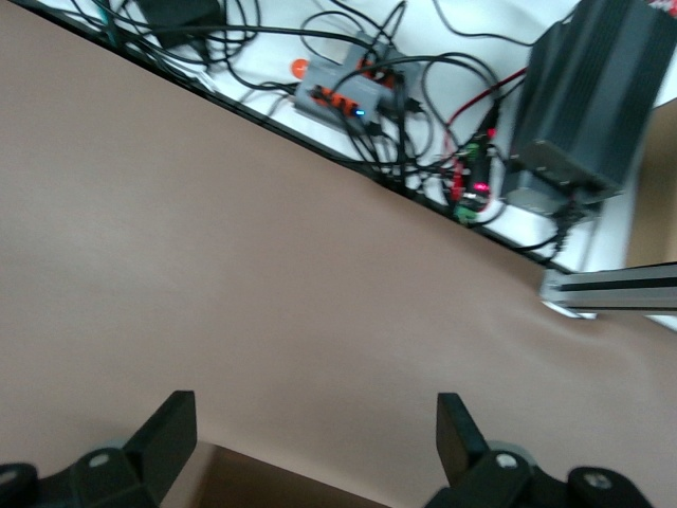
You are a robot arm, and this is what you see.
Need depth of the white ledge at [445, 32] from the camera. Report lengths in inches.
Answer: ~22.2 inches
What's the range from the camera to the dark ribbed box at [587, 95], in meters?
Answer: ~0.458 meters
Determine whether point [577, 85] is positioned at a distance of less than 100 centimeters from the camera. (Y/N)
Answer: Y
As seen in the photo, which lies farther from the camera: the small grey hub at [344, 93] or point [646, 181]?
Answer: point [646, 181]
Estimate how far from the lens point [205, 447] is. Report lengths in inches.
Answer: ~17.3 inches
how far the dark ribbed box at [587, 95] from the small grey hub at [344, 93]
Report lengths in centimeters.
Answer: ~27.7 centimeters
